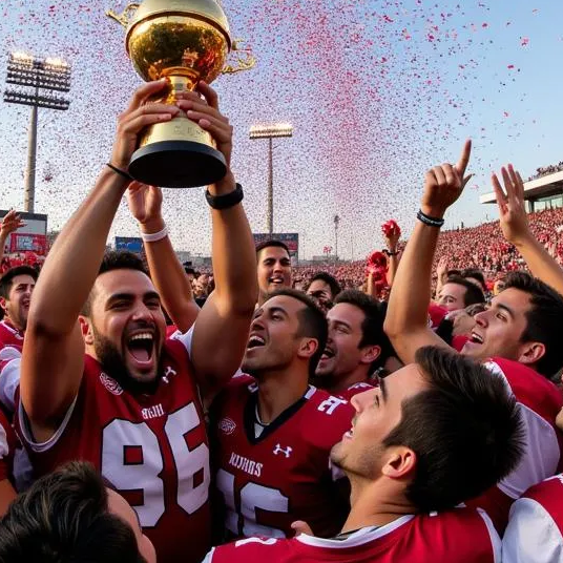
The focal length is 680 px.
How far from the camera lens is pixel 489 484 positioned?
6.16ft

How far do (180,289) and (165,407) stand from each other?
0.95m

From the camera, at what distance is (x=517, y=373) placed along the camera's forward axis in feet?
8.84

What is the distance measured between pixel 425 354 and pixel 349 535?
0.51 metres

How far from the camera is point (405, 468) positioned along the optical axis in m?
1.82

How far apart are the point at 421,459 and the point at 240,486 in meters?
0.94

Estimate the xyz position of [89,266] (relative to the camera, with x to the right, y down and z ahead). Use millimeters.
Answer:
(-557, -44, 1934)

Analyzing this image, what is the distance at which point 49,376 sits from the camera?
200 centimetres

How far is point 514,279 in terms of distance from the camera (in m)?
3.35

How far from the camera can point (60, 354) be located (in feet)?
6.47

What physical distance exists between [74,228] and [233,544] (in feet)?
3.19

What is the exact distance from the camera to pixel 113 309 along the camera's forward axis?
2.31 metres

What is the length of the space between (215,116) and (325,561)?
4.57 feet

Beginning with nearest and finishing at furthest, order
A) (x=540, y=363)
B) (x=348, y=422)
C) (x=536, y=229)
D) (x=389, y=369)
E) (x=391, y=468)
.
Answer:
(x=391, y=468)
(x=348, y=422)
(x=540, y=363)
(x=389, y=369)
(x=536, y=229)

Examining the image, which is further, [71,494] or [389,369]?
[389,369]

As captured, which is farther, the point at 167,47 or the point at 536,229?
the point at 536,229

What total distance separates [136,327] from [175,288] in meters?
0.89

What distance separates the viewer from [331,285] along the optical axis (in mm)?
5763

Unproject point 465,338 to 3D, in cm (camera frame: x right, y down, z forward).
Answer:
(113, 34, 442)

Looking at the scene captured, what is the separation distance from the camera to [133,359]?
2273 millimetres

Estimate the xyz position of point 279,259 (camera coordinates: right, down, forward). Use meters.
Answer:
(-0.02, -0.18, 5.49)

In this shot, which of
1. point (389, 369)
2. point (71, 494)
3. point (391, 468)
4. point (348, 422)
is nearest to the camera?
point (71, 494)

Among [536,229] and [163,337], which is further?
[536,229]
